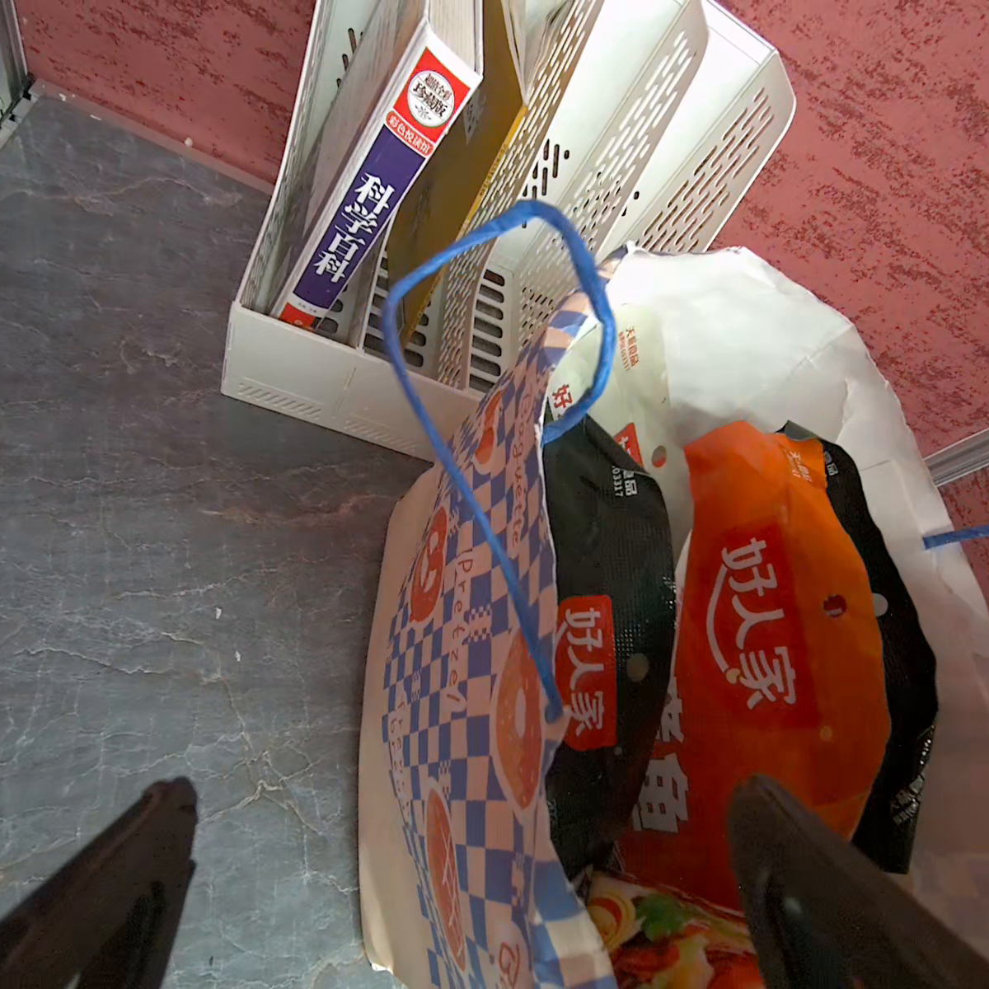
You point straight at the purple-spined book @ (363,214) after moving 5.9cm left and 7.6cm up.
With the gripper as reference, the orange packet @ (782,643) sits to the right.
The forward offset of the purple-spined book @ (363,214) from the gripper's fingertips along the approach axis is 29.7cm.
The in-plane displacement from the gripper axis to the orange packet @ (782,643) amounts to 12.6cm right and 6.1cm down.
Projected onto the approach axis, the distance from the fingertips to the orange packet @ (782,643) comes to 10.8cm.
